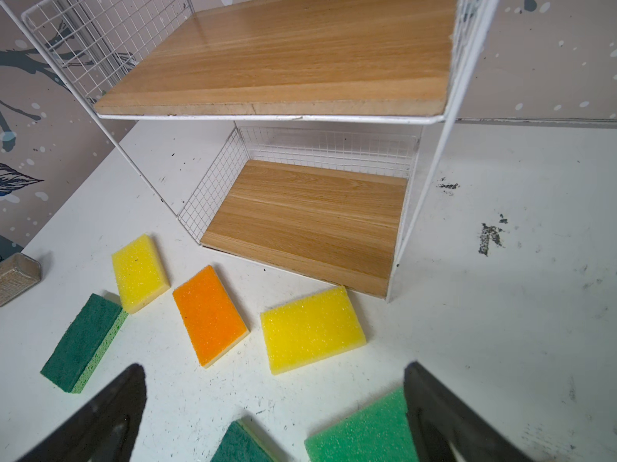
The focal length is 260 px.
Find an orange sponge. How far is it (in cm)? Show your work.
Pixel: (213, 321)
Endpoints: (187, 281), (226, 351)
Size in the image = sqrt((226 - 187)^2 + (351 - 281)^2) = 80 px
True size: about 11.5 cm
Depth = focal length * true size / size in the image = 260 * 11.5 / 80 = 37.4 cm
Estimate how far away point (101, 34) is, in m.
0.656
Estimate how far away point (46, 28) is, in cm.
58.4
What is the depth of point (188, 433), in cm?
30.2
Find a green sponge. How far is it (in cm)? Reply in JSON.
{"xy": [81, 347], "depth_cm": 37.2}
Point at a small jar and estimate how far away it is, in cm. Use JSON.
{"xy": [12, 275], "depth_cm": 45.6}
